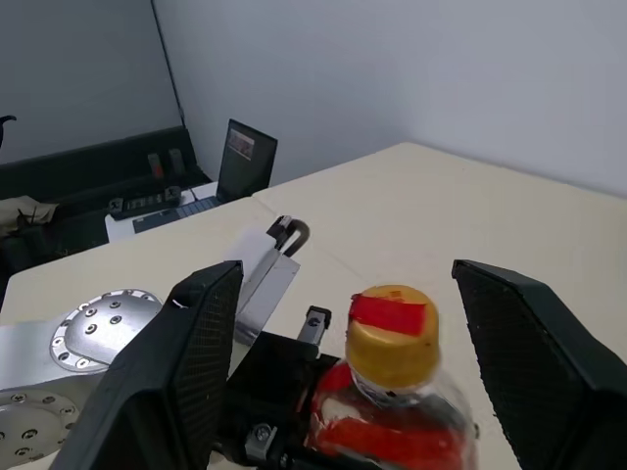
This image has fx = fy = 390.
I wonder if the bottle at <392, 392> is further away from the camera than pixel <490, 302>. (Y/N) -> Y
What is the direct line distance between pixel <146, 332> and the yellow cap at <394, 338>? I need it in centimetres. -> approximately 6.7 centimetres
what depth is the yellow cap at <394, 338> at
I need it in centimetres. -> approximately 10.8 centimetres
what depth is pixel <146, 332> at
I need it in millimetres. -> approximately 68 millimetres
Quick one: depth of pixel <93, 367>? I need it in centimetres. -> approximately 17.6 centimetres
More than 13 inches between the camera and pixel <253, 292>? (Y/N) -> N
